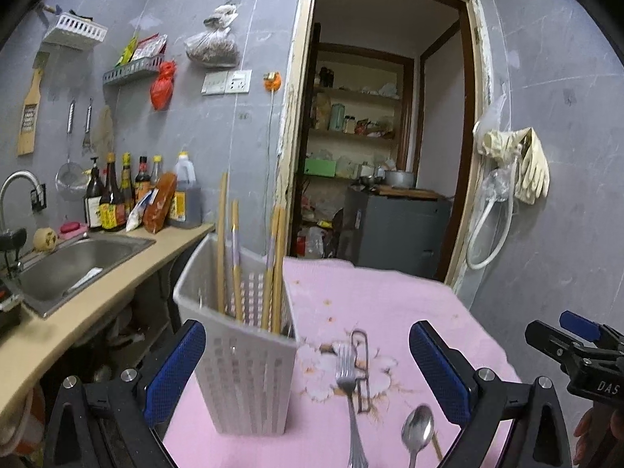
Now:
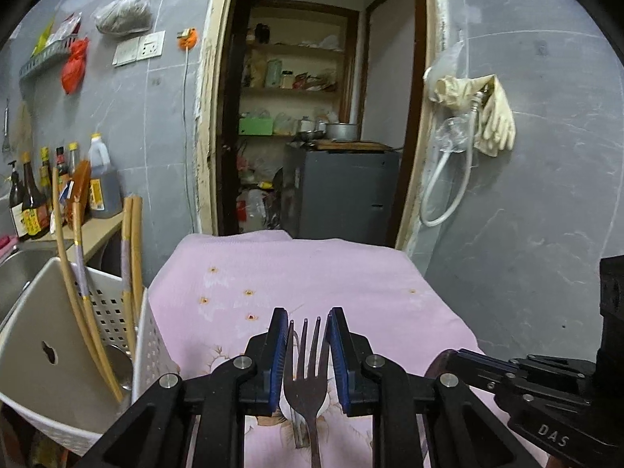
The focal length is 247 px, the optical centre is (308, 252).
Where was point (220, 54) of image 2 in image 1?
[300, 99]
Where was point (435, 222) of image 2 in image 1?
[479, 265]
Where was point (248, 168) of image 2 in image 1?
[309, 206]
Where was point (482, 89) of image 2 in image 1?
[522, 141]
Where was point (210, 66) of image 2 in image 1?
[292, 109]
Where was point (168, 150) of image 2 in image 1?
[250, 179]
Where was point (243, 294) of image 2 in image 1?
[322, 303]
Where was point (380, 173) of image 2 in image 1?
[433, 220]
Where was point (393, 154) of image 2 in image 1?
[446, 202]
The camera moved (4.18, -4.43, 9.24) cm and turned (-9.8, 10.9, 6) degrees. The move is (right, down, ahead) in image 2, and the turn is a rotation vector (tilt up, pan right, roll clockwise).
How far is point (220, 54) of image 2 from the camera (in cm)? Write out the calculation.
In image 1: (300, 99)
Lens distortion: too large to triangulate
Depth ≈ 50.2 cm
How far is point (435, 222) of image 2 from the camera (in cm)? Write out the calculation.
In image 1: (479, 265)
Lens distortion: too large to triangulate
Depth ≈ 73.2 cm
